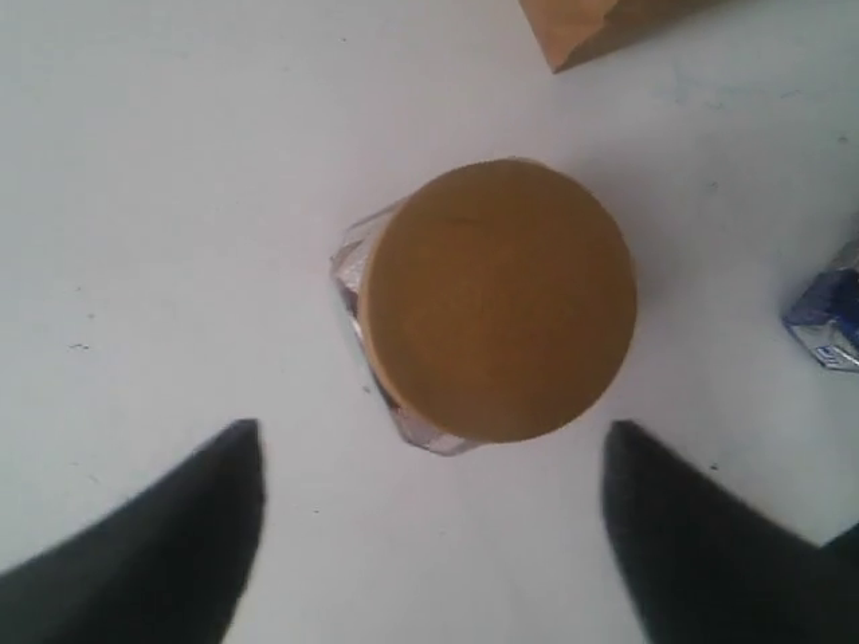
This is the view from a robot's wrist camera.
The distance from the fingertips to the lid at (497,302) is 10.8 centimeters.
